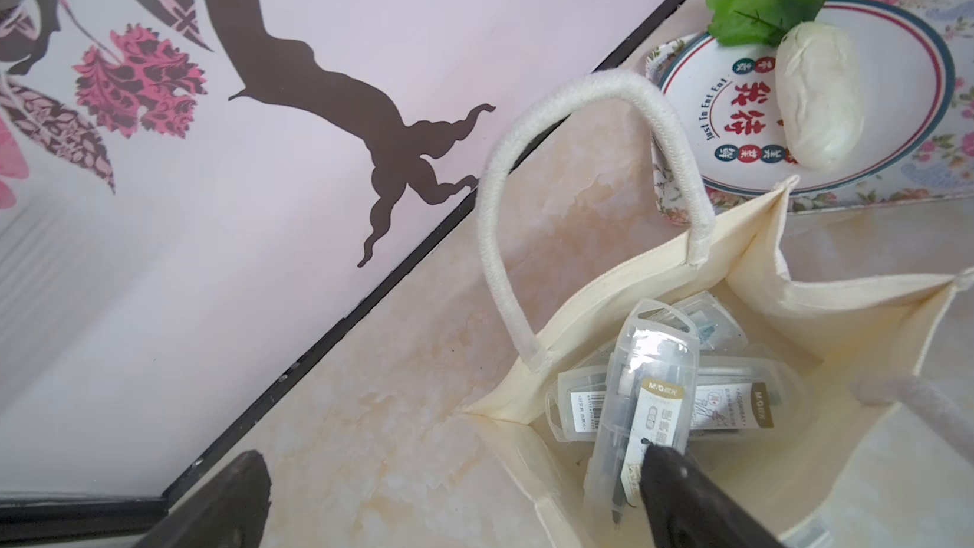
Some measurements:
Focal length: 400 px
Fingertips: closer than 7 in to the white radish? No.
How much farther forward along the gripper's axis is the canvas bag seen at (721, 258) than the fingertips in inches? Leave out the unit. 6.2
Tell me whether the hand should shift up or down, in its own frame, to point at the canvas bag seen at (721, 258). down
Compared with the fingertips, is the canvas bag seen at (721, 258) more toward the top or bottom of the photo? Top.
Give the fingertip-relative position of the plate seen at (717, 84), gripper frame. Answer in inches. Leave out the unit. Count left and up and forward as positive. [-10.5, 2.0, 14.0]
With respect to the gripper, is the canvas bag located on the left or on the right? right
